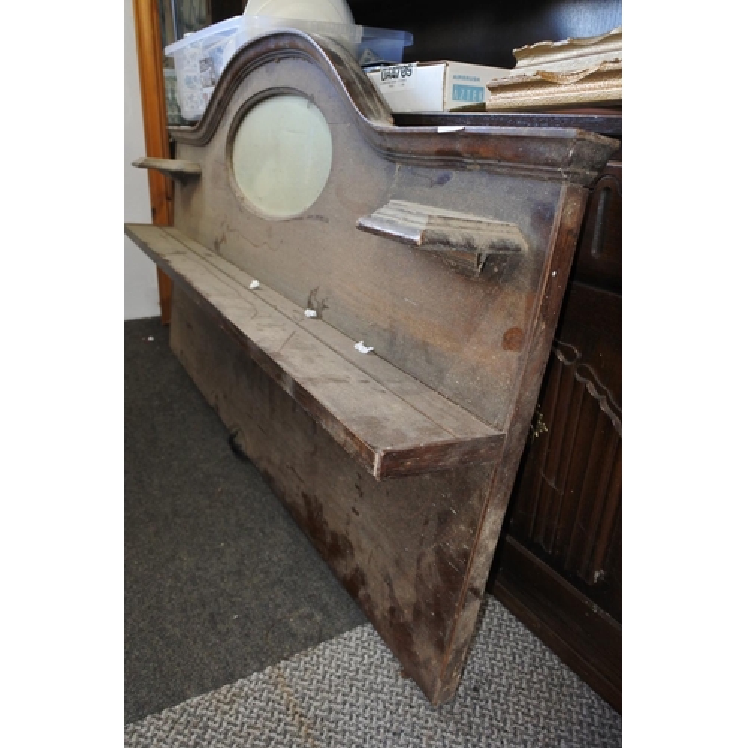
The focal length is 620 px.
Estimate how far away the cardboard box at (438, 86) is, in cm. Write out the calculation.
Edge pixels: (368, 77), (509, 71)
True size ≈ 24.4 cm
Size in pixels = √((509 - 368)² + (77 - 71)²) = 141 px
Depth = focal length · true size / size in pixels = 620 · 24.4 / 141 = 107.3 cm
